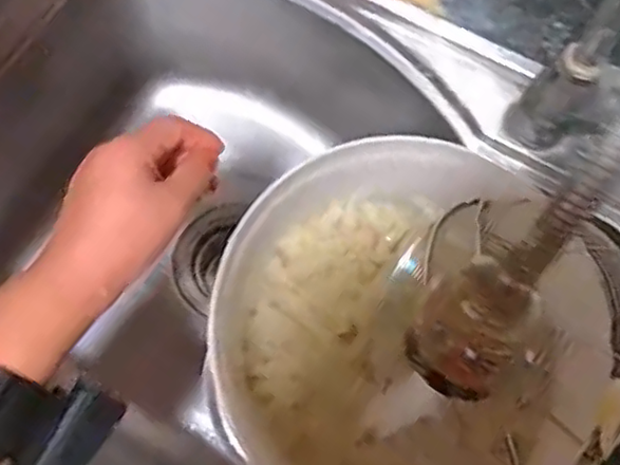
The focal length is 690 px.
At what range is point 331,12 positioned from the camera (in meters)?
0.527

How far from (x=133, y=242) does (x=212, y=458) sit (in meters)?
0.284

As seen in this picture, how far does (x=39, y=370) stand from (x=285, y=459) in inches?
7.20

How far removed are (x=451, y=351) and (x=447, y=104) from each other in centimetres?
27.7

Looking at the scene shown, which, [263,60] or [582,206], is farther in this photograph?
[263,60]

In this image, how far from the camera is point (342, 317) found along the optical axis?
50.5 centimetres

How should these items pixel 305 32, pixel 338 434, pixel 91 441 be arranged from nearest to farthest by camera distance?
1. pixel 91 441
2. pixel 338 434
3. pixel 305 32

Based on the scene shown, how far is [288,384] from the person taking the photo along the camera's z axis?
0.484 metres

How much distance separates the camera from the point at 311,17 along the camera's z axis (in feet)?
2.279

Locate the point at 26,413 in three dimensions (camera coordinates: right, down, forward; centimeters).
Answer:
(-13.9, 8.8, 34.9)

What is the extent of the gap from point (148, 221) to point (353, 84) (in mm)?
409

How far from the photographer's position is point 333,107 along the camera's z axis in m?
0.746

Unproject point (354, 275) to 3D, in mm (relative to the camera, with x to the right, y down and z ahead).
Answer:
(33, 31, 514)

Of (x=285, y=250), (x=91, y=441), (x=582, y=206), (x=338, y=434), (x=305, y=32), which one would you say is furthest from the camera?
(x=305, y=32)

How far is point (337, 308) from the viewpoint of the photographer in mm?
508

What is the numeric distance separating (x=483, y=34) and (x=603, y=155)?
1.075ft

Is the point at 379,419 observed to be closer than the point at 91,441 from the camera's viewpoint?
No

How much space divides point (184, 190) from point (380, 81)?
39.4 centimetres

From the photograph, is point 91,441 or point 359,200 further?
point 359,200

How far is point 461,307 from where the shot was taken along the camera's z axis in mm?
285

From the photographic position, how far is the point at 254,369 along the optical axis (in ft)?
1.591

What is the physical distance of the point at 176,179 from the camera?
1.300ft

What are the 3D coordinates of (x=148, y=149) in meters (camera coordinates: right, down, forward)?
(-0.092, -0.047, 0.387)
